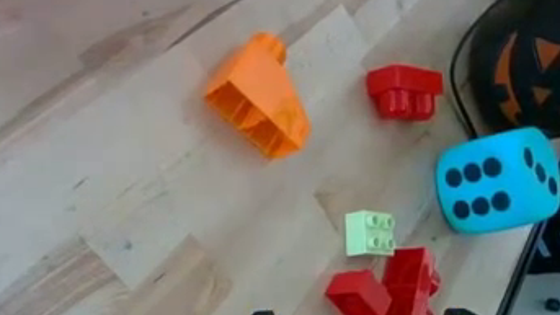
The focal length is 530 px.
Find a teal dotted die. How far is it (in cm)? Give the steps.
Location: (497, 180)
Edge pixels: (437, 192), (559, 171)
Span in pixels = √((559 − 437)² + (192 − 171)²) = 124 px
True span ≈ 10.8 cm
Depth = focal length × true span / span in pixels = 530 × 10.8 / 124 = 46.2 cm
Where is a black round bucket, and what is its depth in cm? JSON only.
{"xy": [557, 38], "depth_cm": 45.3}
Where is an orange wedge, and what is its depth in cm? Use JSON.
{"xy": [258, 98], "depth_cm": 31.4}
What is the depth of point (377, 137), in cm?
43.3
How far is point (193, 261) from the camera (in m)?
0.306
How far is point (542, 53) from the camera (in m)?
0.465
